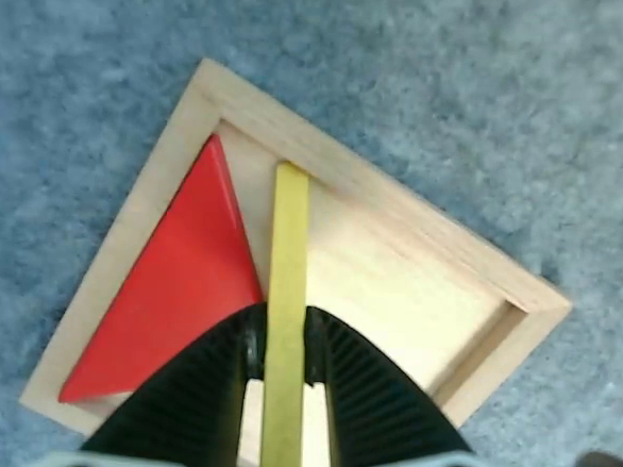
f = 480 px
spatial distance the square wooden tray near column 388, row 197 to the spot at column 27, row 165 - 4 inches
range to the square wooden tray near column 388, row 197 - 5 inches
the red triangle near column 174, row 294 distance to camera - 5 inches
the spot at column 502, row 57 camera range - 5 inches
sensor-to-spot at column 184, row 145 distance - 5 inches
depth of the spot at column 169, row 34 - 5 inches
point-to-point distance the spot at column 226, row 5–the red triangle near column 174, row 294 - 3 inches
